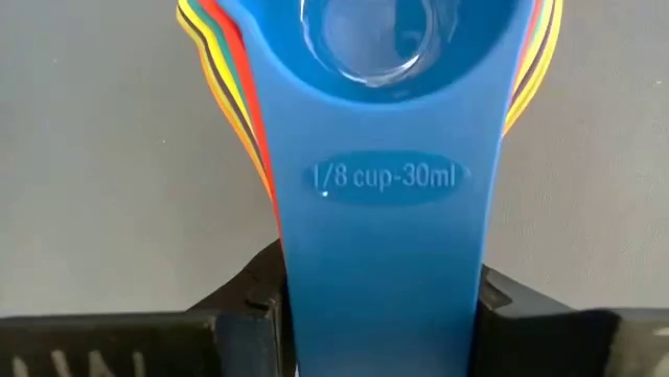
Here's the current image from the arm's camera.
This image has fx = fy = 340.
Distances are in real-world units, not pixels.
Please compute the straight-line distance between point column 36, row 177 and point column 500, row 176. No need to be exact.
20 cm
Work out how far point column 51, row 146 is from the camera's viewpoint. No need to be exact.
15 cm
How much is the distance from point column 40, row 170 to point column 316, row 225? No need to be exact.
15 cm
